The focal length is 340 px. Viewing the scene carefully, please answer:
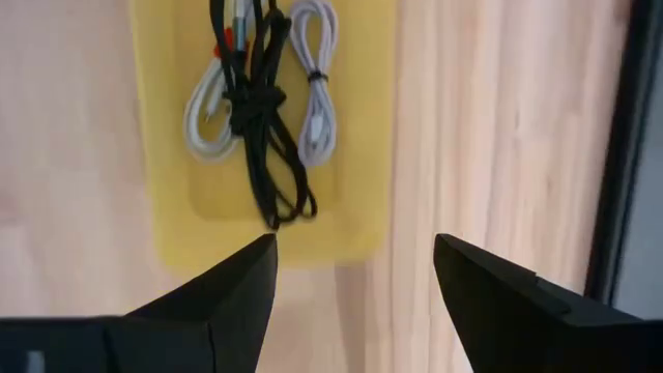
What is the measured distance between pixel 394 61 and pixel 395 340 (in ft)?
0.798

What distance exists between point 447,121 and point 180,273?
0.784 feet

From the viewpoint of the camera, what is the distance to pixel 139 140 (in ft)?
0.717

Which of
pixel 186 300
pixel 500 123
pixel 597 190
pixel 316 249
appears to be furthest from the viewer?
pixel 597 190

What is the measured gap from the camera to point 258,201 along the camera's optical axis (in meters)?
0.232

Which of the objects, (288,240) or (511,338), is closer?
(511,338)

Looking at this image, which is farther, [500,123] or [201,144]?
[500,123]

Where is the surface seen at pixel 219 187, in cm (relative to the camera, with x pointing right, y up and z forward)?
(-7.7, 0.1, 23.7)

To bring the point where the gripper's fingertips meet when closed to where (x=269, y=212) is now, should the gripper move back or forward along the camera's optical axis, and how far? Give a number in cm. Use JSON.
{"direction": "forward", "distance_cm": 12.6}

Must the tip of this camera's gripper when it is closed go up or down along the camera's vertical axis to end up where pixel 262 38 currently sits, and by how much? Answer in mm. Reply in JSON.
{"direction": "up", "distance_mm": 113}

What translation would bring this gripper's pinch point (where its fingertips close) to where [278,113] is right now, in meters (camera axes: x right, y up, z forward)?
(-0.043, 0.068, 0.110)

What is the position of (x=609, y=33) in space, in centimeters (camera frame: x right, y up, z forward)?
(25.9, 14.3, 30.5)

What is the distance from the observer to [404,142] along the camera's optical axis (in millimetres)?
271

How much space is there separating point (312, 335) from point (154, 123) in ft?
0.671

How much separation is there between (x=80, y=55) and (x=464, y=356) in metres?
0.407

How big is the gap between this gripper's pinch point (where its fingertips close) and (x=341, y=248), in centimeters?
16.7

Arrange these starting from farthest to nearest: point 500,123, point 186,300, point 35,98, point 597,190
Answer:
1. point 597,190
2. point 500,123
3. point 35,98
4. point 186,300

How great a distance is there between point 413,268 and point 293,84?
0.613 ft

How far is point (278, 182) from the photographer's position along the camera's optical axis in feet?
0.812

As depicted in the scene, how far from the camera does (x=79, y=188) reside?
21.4cm

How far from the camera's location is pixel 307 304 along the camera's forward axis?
27.5cm

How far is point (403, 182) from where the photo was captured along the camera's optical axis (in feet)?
0.911

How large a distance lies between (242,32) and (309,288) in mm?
194

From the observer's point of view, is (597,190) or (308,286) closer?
(308,286)

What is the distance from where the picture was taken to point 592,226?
13.78 inches

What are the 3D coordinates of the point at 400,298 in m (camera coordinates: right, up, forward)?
(0.065, -0.099, 0.300)

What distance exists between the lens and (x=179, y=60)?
0.215m
